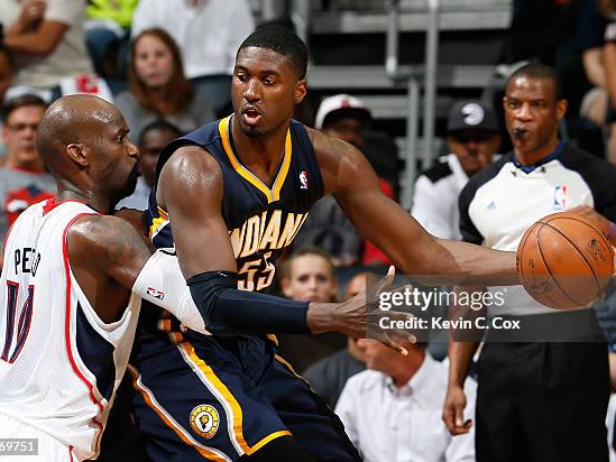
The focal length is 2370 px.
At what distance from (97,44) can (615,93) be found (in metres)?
4.78

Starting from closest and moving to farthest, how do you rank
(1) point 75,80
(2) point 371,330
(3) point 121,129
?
1. (2) point 371,330
2. (3) point 121,129
3. (1) point 75,80

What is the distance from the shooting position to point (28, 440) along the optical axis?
8066 mm

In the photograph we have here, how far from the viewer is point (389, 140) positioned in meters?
16.2

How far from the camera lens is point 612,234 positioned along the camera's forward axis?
31.8ft

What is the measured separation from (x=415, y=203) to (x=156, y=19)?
13.8ft

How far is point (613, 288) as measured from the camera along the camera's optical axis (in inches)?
492

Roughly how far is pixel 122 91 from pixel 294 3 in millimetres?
2727

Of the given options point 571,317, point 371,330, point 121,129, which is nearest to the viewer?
point 371,330

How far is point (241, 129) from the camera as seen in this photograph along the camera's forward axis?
857 cm

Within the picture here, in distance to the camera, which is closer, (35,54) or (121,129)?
(121,129)

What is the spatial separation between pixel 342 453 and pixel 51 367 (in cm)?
120

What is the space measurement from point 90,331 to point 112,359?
0.19 metres

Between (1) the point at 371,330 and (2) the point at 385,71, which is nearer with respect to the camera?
(1) the point at 371,330

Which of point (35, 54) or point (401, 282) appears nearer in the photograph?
point (401, 282)

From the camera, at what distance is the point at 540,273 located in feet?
28.6

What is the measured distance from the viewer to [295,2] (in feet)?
62.5

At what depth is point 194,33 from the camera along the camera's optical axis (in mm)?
17227

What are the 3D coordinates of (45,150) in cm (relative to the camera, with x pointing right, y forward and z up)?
(-95, 862, 29)

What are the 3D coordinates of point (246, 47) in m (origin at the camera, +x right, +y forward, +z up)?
(-0.22, 8.49, 0.66)

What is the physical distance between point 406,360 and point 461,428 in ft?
5.70

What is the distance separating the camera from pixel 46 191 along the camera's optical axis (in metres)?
14.8

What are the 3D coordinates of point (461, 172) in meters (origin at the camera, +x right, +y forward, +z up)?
(0.90, 13.93, 0.35)
